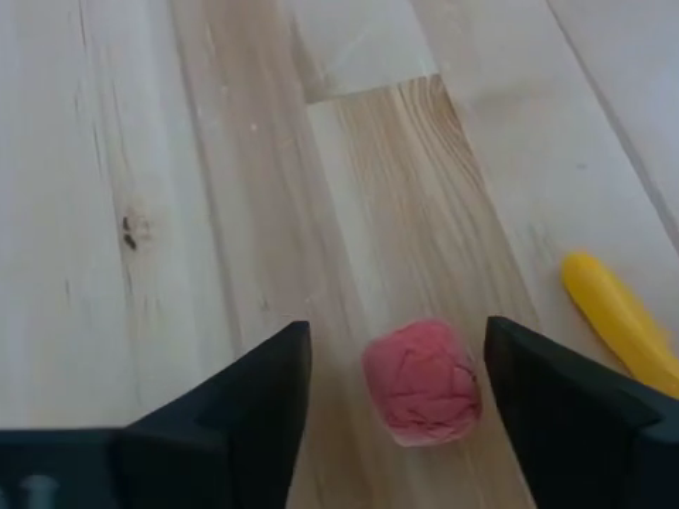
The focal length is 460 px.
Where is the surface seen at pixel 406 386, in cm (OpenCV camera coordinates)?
(1.4, 2.8, 9.6)

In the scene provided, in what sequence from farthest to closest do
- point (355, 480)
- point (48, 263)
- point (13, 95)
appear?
1. point (13, 95)
2. point (48, 263)
3. point (355, 480)

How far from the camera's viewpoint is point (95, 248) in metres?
0.132

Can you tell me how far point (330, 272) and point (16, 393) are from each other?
0.087m

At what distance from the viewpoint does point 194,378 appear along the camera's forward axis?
11.8 cm

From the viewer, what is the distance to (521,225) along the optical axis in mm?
127

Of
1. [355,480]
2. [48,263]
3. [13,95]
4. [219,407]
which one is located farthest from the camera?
[13,95]

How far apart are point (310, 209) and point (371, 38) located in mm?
64

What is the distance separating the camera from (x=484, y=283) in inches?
4.81

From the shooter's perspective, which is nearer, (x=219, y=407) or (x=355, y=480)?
(x=219, y=407)

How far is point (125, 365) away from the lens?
0.120 meters

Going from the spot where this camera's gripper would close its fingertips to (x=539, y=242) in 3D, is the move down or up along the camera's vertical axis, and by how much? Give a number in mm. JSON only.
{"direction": "up", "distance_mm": 24}

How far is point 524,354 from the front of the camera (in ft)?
0.277

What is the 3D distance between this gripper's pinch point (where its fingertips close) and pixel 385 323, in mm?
12

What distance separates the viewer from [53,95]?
5.94 inches

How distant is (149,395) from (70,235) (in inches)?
2.09

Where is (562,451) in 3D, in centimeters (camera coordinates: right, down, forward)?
(3.6, 3.2, 7.2)

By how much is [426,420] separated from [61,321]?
10.0 cm

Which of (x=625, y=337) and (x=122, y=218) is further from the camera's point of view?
(x=122, y=218)

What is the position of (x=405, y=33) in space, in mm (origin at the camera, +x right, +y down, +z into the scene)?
(22, -74, 152)

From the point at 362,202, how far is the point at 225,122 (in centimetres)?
5.1

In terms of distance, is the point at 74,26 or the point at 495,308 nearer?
the point at 495,308

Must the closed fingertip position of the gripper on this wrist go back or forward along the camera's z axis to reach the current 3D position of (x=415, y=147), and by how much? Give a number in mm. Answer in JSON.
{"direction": "forward", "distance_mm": 28}

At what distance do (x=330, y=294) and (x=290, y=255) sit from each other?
0.052 feet

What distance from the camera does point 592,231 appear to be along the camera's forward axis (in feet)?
0.411

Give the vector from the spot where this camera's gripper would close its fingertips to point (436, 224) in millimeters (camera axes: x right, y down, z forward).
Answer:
(14, -29, 20)

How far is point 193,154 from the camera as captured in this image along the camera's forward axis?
0.140m
